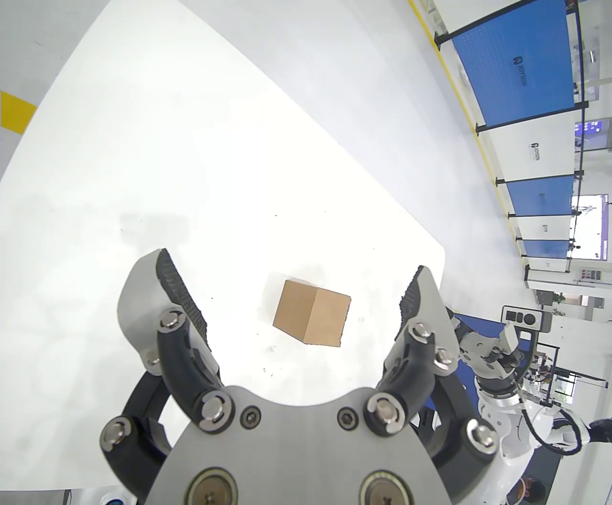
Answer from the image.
Of the two, pixel (488, 384) and pixel (286, 53), the farther is pixel (286, 53).
The z-distance from the camera to pixel (491, 86) is 231.7 centimeters.
Along the camera's viewing axis, pixel (157, 262) is 9.0 centimeters out.
Of the two, pixel (483, 242) and pixel (363, 330), the farther is pixel (483, 242).
The vector from pixel (144, 342) to pixel (488, 384) has a length of 48.4 centimeters.
